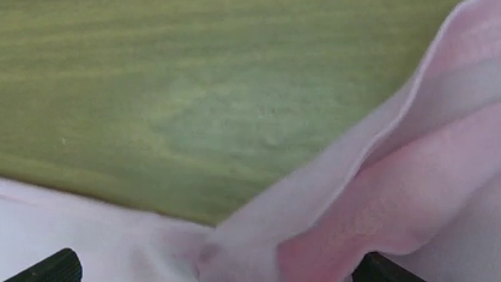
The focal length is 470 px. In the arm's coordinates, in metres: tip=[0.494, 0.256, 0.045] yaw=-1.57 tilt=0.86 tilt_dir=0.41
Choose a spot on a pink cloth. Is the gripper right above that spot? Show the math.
Pink cloth: pixel (475, 179)
Where the gripper would land: (229, 251)
Offset right in the image ≈ 0.074 m
Offset up in the image ≈ 0.026 m
Image right, in the arm's axes = (cos(yaw), sin(yaw)) = (cos(-1.57), sin(-1.57)) = (0.001, -1.000)
Image up, in the arm's axes = (-sin(yaw), cos(yaw)) = (1.000, 0.001)
Move = offset right × image right + offset up × image up = 0.074 × (0.001, -1.000) + 0.026 × (1.000, 0.001) = (0.026, -0.074) m
New position = tip + move = (0.494, 0.256) + (0.026, -0.074) = (0.520, 0.182) m
Length of the move = √(0.026² + (-0.074)²) = 0.078 m
Lined up (within 0.02 m)? 0.078 ≥ 0.02, so no
